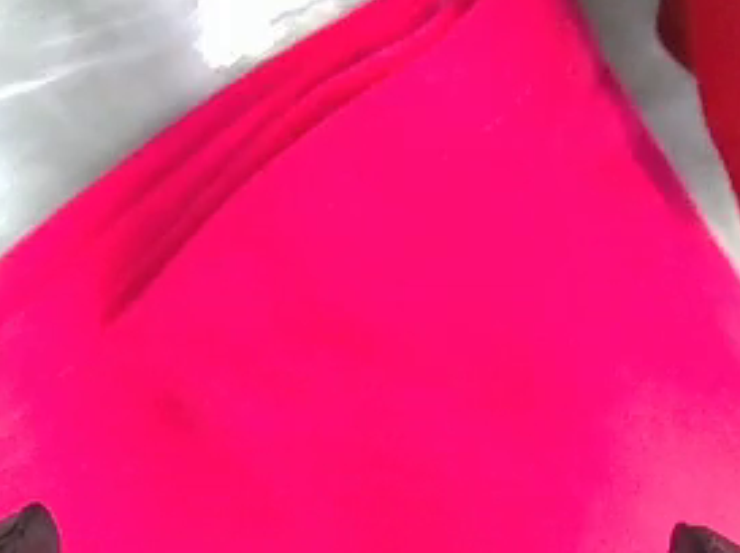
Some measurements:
**How far into the scene is the crimson cloth at pixel (x=405, y=464), counting from the camera? (Use "absent" if it's out of view.)**
22.4 centimeters

**Find the depth of pixel (x=142, y=405).**
21.1 centimeters

**Judging from the image, how far is pixel (x=619, y=353) from pixel (x=128, y=123)?**
11.1 centimeters

